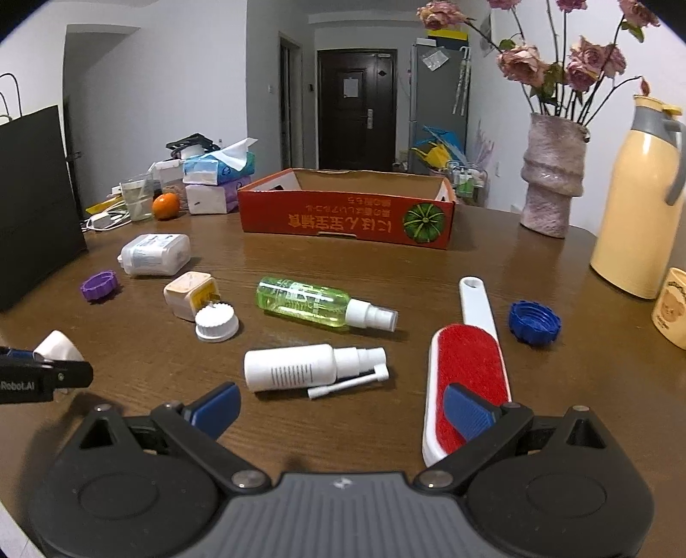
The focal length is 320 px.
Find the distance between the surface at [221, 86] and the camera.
221.0 centimeters
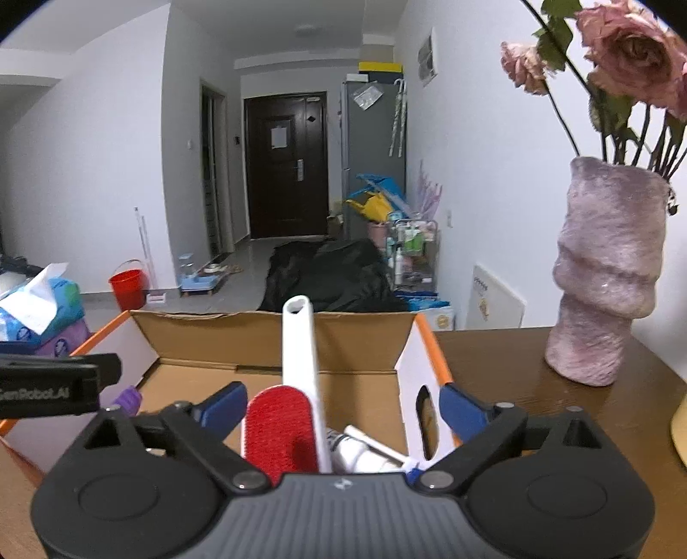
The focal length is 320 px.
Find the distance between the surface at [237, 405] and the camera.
11.9 centimeters
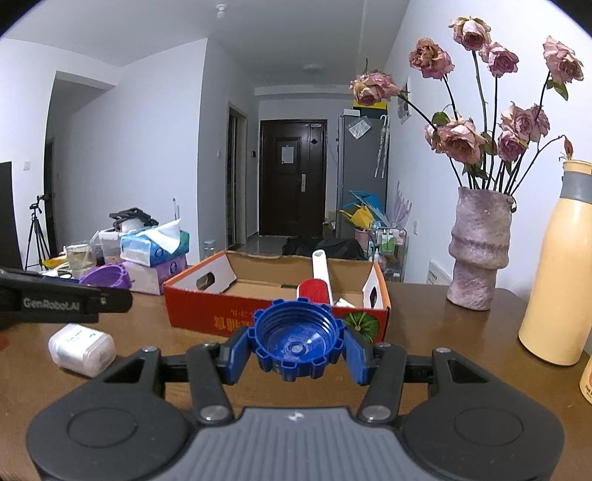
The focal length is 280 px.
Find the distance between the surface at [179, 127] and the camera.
245.5 centimeters
